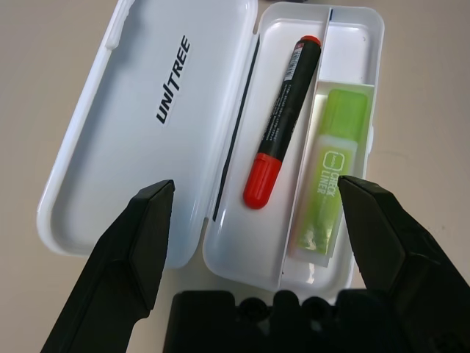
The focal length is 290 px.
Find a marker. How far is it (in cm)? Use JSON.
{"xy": [305, 54], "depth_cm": 18.8}
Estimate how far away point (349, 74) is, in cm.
19.4
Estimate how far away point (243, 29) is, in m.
0.201
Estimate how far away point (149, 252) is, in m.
0.090
